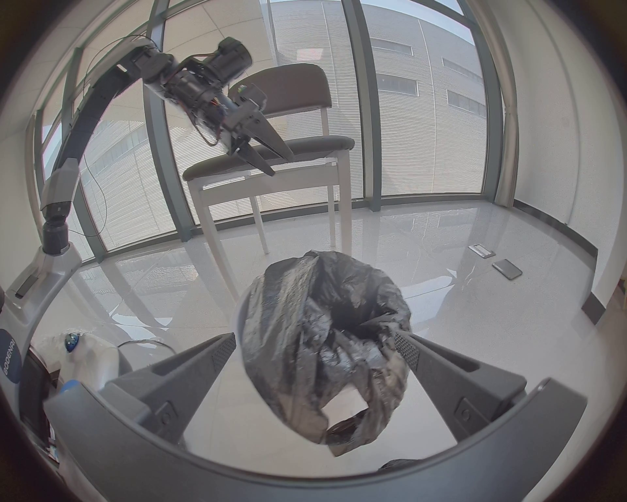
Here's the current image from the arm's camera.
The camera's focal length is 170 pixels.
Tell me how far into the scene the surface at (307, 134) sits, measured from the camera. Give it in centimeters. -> approx. 101.5 cm
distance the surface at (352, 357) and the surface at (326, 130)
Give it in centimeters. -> approx. 71.2 cm
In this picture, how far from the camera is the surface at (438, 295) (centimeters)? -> approx. 45.9 cm
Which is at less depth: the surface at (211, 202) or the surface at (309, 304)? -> the surface at (309, 304)
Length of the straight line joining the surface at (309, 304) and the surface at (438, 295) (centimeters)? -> approx. 50.3 cm
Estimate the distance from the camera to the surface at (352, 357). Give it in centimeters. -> approx. 13.4 cm
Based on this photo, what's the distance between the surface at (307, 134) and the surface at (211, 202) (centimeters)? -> approx. 98.5 cm
